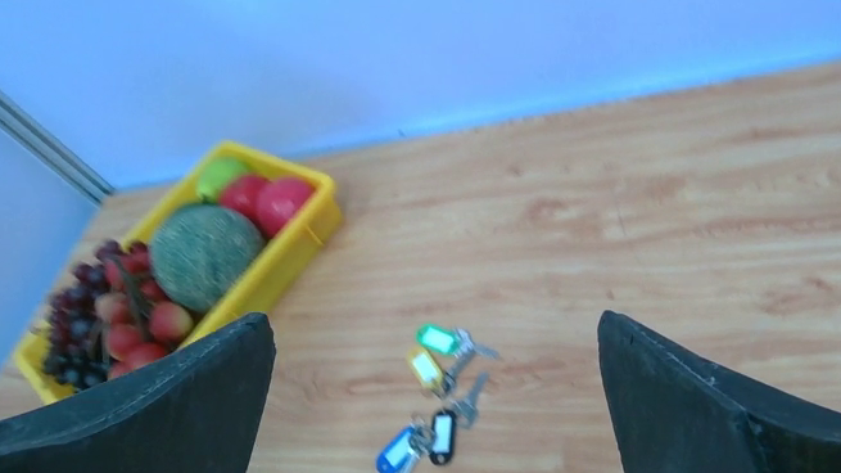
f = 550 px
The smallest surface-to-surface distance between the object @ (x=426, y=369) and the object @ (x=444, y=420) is 23 mm.
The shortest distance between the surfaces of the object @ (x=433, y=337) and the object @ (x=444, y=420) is 54 mm.
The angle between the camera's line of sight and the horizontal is 46 deg.
